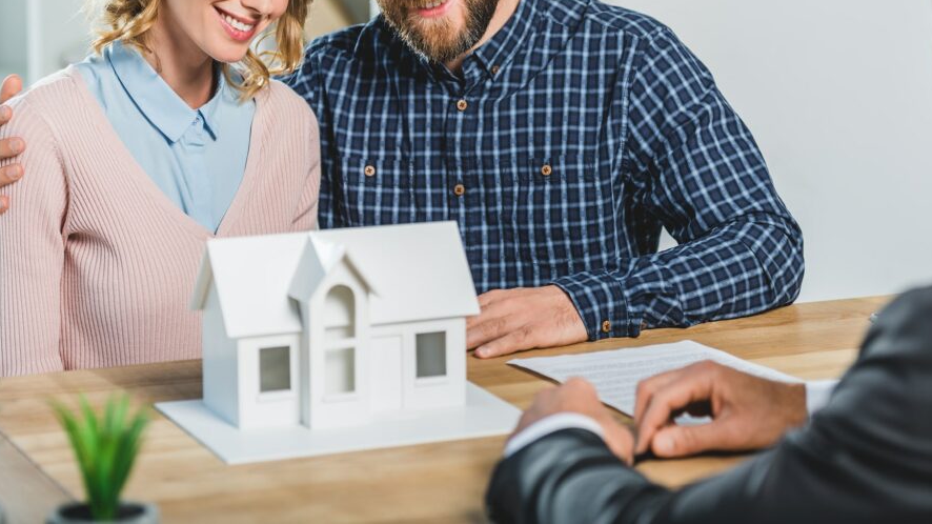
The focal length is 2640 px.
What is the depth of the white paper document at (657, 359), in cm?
239.0
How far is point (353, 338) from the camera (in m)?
2.239
